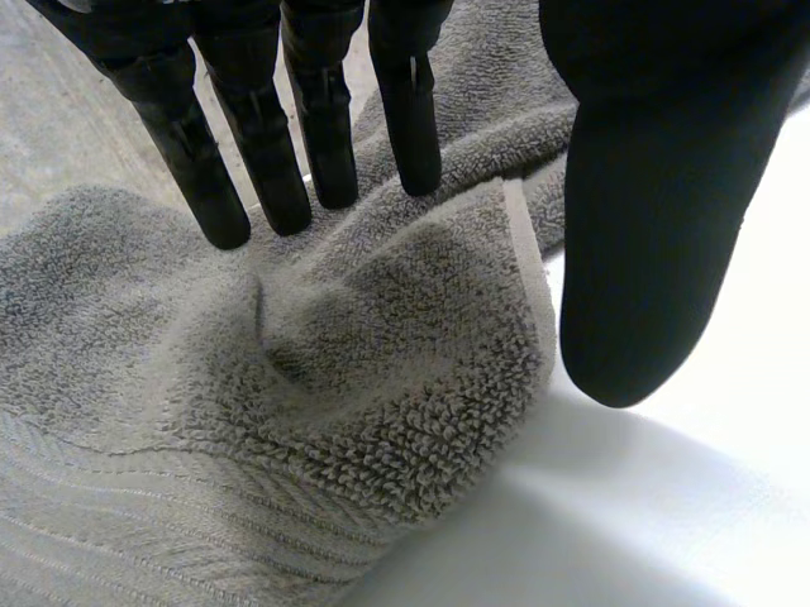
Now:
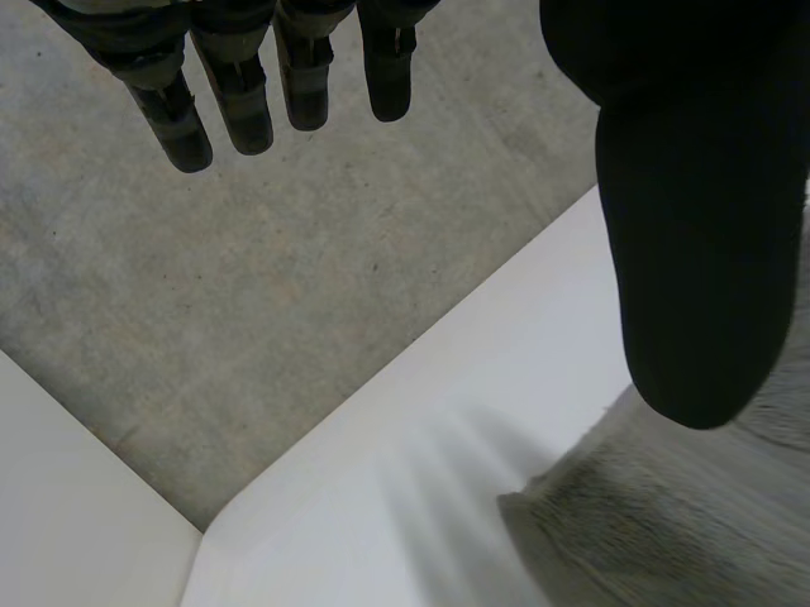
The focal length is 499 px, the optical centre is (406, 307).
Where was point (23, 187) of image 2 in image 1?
out of view
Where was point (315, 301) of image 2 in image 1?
out of view
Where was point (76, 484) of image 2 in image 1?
out of view
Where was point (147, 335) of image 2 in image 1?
out of view
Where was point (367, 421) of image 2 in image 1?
out of view
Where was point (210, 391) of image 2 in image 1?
out of view
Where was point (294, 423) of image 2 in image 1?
out of view
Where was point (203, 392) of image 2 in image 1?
out of view
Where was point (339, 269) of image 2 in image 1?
out of view
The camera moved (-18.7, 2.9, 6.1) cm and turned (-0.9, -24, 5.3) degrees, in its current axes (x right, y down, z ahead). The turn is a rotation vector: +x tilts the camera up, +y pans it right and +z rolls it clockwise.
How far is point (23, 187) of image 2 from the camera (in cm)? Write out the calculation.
Same point in image 1: out of view, so can't triangulate
Depth by eye ~ 50.5 cm
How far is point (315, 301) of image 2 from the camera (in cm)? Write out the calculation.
Same point in image 1: out of view, so can't triangulate
Depth by eye ~ 58.2 cm
